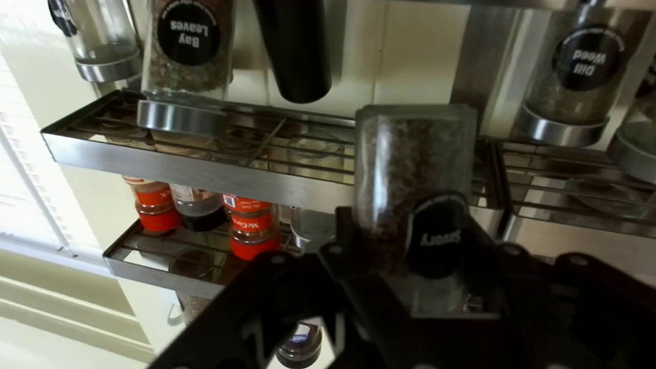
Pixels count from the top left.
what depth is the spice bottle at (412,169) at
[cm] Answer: roughly 12.7 cm
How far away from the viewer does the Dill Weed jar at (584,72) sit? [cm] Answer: roughly 18.1 cm
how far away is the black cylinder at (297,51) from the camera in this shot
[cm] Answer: roughly 22.2 cm
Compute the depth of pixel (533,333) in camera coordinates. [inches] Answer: roughly 3.1 in
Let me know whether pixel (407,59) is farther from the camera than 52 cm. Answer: no
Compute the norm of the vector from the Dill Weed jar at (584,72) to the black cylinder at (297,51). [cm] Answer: roughly 14.9 cm
